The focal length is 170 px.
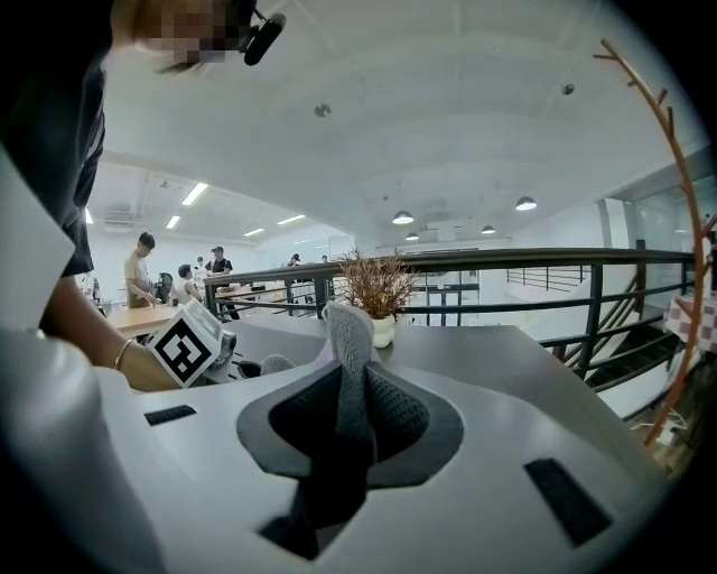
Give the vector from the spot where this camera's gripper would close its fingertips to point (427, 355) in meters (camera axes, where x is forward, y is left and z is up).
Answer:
(0.273, -0.186, -0.131)

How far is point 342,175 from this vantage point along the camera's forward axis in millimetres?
3988

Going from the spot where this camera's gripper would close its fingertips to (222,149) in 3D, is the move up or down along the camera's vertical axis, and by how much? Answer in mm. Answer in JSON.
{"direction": "up", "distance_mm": 1686}

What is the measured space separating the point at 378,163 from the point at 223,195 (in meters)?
4.289

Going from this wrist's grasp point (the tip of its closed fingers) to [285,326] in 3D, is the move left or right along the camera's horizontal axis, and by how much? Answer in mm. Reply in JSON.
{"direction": "left", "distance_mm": 294}

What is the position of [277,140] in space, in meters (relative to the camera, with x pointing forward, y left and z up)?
(2.108, 1.231, 2.237)

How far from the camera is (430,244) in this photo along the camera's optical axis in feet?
22.326

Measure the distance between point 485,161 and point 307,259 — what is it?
21.537ft

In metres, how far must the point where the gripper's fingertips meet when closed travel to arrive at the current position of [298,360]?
0.358

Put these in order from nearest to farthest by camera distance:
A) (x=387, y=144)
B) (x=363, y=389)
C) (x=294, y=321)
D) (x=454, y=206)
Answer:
(x=363, y=389) < (x=294, y=321) < (x=387, y=144) < (x=454, y=206)

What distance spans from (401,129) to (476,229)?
17.167 feet

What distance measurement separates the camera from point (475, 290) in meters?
6.645

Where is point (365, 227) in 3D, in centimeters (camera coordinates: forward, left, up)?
(623.2, -41.8, 204.3)

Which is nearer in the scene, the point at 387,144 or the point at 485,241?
the point at 387,144

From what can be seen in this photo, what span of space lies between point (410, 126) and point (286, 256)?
600.2 centimetres

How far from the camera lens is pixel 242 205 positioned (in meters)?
4.516

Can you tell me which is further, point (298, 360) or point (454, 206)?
point (454, 206)

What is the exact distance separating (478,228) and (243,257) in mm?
9990

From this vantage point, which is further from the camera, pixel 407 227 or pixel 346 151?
pixel 407 227

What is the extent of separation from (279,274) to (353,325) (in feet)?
3.335

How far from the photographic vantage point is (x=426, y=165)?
11.497 ft

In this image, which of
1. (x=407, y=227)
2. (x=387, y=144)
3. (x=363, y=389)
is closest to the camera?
(x=363, y=389)

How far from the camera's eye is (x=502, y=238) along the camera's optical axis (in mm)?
5655

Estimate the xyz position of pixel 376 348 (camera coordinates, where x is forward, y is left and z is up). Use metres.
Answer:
(0.450, -0.062, -0.186)

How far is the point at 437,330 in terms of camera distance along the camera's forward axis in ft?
1.760

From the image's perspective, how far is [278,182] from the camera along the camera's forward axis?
96.20 inches

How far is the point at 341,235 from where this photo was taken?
603.1 cm
